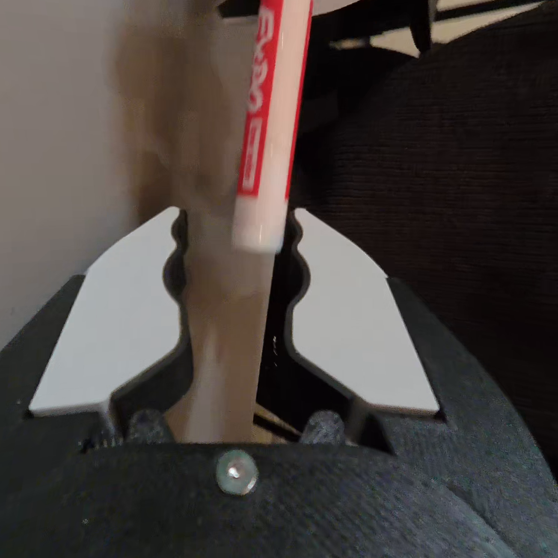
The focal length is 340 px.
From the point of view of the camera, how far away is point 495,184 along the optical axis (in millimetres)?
280

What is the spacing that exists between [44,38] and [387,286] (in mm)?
122

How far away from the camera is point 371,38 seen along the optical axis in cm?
42.6

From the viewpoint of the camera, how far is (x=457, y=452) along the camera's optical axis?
6.4 centimetres

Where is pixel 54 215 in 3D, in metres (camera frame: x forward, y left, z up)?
(0.103, 0.074, 0.021)

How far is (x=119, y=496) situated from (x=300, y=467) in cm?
2.6

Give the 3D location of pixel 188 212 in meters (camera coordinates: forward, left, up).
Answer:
(0.159, 0.045, 0.033)

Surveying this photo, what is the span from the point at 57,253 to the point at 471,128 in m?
0.308

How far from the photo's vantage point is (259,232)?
0.369ft

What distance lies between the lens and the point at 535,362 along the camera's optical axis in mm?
280

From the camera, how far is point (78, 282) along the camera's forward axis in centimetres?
8.5

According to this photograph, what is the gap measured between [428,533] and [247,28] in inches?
8.10

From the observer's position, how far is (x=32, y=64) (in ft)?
0.282

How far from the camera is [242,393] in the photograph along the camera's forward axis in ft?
0.802

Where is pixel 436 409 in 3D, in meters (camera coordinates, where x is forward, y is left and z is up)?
(0.069, -0.027, -0.022)

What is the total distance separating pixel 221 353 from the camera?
8.26 inches

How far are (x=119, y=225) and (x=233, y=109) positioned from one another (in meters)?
0.092

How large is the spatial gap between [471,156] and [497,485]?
0.284 meters
